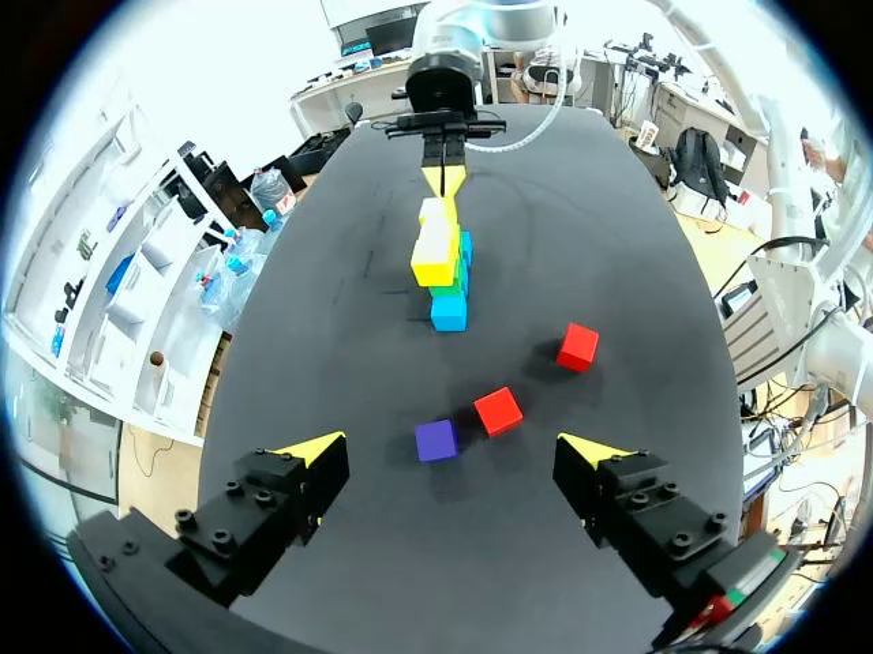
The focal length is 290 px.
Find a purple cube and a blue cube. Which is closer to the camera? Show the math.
Purple cube: pixel (434, 436), depth ≈ 22.1 cm
Blue cube: pixel (446, 307), depth ≈ 27.3 cm
Compare the depths: 22.1 < 27.3
Closer to the camera: purple cube
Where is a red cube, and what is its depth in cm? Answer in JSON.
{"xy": [580, 339], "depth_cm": 23.9}
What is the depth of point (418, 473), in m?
0.236
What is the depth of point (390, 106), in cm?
241.8
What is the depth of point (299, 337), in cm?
32.5
